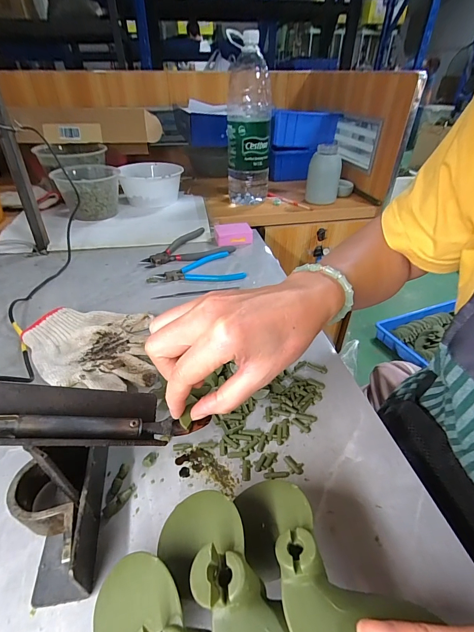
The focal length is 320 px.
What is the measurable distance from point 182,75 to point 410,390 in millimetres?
1243

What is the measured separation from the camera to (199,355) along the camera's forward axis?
0.695 feet

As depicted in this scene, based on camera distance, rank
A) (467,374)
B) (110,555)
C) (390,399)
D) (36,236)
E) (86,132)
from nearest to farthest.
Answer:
(110,555) → (467,374) → (390,399) → (36,236) → (86,132)

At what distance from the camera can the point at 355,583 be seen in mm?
209

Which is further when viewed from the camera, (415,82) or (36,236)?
(415,82)

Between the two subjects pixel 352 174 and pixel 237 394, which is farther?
pixel 352 174

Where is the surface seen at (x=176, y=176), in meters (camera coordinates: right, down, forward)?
(-0.149, -0.332, 0.819)

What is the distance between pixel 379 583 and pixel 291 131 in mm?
1042

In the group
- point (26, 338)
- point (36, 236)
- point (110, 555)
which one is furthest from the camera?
point (36, 236)

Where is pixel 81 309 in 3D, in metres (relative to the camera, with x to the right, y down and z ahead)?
(-0.238, -0.007, 0.495)

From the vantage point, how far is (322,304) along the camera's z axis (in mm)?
244

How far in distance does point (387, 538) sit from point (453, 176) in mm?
283

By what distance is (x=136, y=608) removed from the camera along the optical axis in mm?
168

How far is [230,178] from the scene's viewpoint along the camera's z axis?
0.873 metres

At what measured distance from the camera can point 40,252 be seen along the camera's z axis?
676 mm

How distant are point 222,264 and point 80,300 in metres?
0.253

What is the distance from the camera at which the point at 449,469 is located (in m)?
0.314

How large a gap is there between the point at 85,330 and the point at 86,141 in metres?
0.708

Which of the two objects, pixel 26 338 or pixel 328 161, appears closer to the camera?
pixel 26 338

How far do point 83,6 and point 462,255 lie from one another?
278.4 centimetres

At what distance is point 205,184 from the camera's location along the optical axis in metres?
1.037

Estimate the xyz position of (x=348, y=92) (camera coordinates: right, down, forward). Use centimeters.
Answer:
(29.9, -59.6, 93.8)

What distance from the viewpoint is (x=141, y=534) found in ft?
0.772
